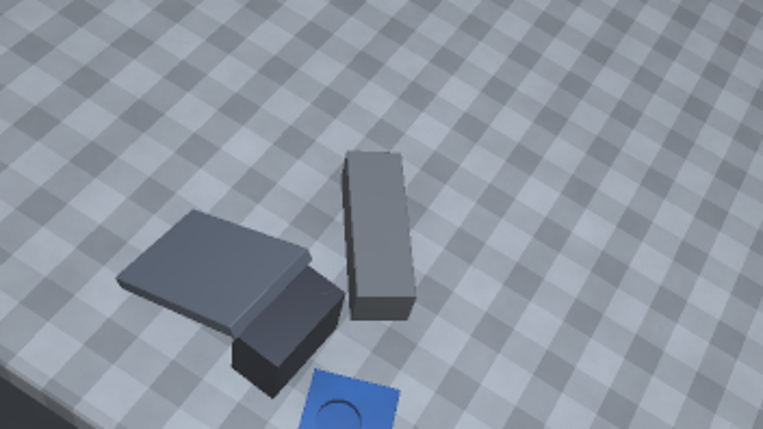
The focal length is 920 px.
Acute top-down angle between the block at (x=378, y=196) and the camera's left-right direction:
86 degrees
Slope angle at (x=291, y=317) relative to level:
0 degrees
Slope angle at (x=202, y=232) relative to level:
29 degrees
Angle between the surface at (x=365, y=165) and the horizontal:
0 degrees
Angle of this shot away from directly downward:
34 degrees
